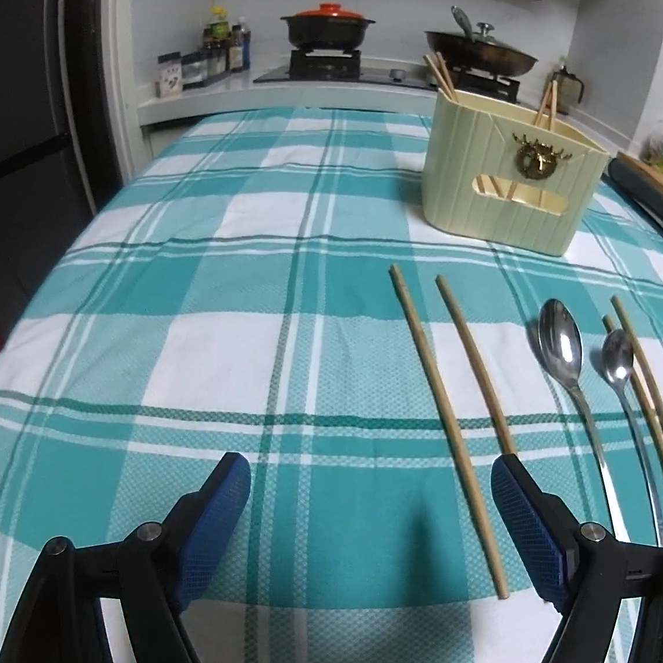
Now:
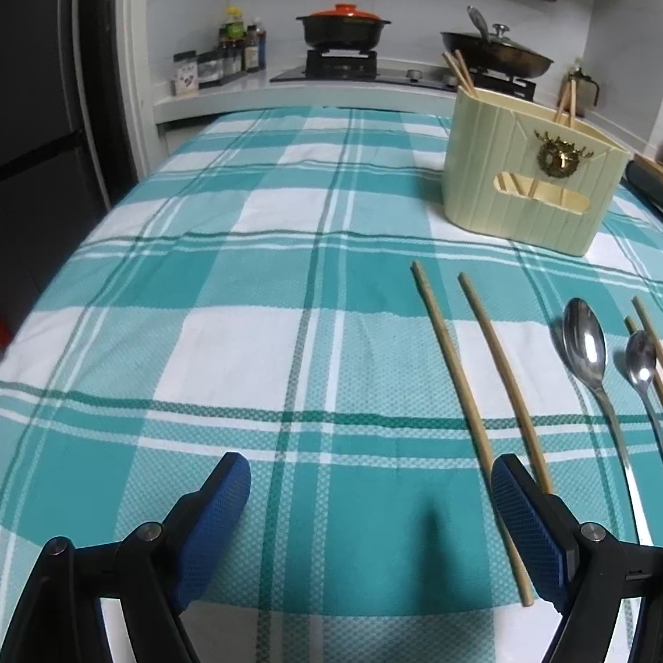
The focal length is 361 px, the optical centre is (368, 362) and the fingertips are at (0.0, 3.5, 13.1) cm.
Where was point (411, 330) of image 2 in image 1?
[389, 333]
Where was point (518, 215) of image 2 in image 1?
[496, 216]
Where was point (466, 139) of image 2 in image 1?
[444, 143]
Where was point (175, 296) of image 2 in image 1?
[160, 302]
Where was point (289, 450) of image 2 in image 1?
[271, 452]
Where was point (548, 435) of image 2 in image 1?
[522, 434]
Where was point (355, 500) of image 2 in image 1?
[336, 499]
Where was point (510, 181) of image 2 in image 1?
[489, 183]
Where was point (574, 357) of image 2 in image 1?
[549, 356]
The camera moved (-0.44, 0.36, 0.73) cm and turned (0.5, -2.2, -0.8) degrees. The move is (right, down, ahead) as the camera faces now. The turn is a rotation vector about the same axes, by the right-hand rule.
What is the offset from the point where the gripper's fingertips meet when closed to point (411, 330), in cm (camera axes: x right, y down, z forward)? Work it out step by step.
In image 1: (389, 333)
Lens distortion: small
Without the rotation = (389, 333) rotated by (-0.5, 2.2, 0.8) degrees = (403, 336)
Disparity in x = 403 - 411 = -8 px, too small to triangulate
Depth ≈ 22.3 cm
Right of the camera = (x - centre x) · depth / focal length = (411 - 368) · 22.3 / 361 = 2.7 cm
Down from the camera = (y - centre y) · depth / focal length = (330 - 362) · 22.3 / 361 = -2.0 cm
From the fingertips = (right, down, depth) - fingertips = (2.7, -2.0, 22.3) - (0.0, 3.5, 13.1) = (2.7, -5.5, 9.2) cm
Between the fingers? no
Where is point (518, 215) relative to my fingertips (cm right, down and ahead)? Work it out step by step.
In image 1: (496, 216)
Lens distortion: too large to triangulate
Depth ≈ 28.7 cm
Right of the camera ≈ 13.6 cm
Down from the camera ≈ -13.3 cm
From the fingertips = (right, down, depth) - fingertips = (13.6, -13.3, 28.7) - (0.0, 3.5, 13.1) = (13.6, -16.8, 15.6) cm
Between the fingers? no
